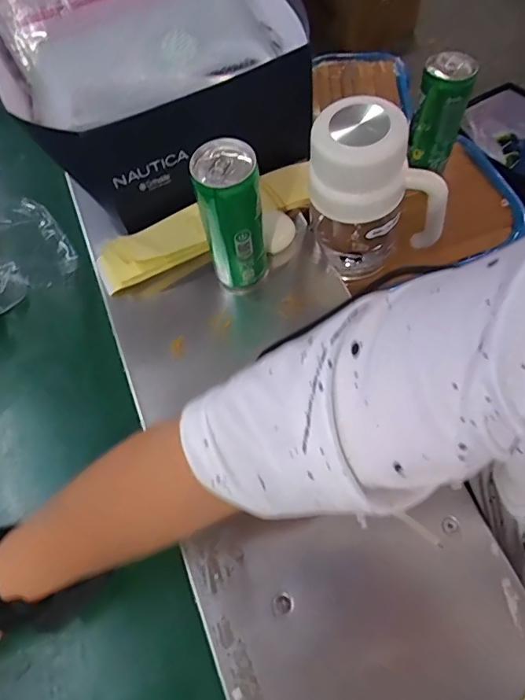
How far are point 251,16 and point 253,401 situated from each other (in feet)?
1.819

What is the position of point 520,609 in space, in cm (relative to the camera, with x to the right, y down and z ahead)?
(19.5, 19.6, 35.7)

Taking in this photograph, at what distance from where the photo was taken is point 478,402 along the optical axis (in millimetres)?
190

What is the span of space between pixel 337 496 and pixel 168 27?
587 millimetres

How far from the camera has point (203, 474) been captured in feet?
0.845

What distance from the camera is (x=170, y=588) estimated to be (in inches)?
16.57

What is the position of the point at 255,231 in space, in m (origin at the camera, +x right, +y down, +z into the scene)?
(-0.006, -0.109, 0.435)

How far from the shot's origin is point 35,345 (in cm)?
51.8

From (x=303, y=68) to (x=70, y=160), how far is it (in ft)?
0.866

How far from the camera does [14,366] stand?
51.6cm

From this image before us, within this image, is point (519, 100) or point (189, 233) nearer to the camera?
point (189, 233)

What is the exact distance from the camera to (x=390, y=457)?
224 millimetres

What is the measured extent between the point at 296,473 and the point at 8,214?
52.6 cm

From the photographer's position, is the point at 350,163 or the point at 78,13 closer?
the point at 350,163

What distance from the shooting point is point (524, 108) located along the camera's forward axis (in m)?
1.185

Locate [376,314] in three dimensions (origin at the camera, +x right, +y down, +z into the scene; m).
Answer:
(0.057, -0.018, 0.234)

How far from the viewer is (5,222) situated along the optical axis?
1.883 ft

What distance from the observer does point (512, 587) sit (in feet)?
1.195

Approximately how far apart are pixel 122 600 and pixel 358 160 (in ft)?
1.416

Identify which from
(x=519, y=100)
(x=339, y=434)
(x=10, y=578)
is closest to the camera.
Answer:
(x=339, y=434)

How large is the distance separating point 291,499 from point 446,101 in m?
0.454

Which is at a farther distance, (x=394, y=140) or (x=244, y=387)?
(x=394, y=140)

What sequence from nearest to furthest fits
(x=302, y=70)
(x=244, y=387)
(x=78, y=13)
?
(x=244, y=387) < (x=302, y=70) < (x=78, y=13)
